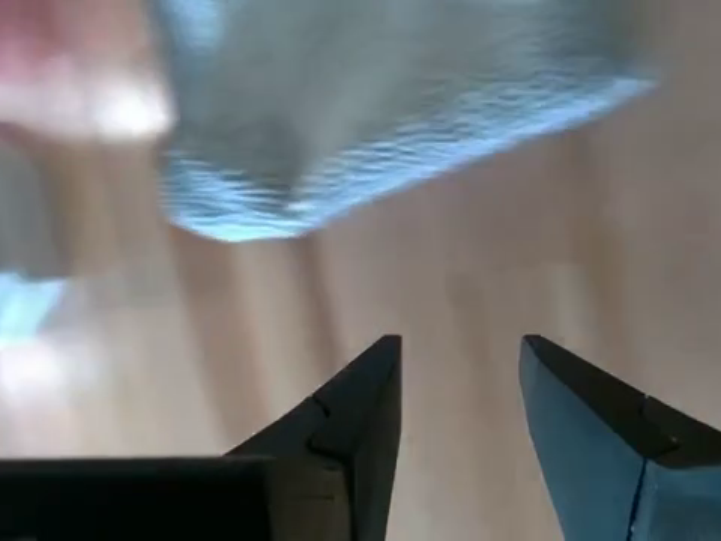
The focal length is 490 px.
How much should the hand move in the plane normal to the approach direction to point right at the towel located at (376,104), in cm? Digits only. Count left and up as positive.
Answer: [+2.5, +5.4]
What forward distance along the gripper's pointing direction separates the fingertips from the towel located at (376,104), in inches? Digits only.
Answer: 2.5
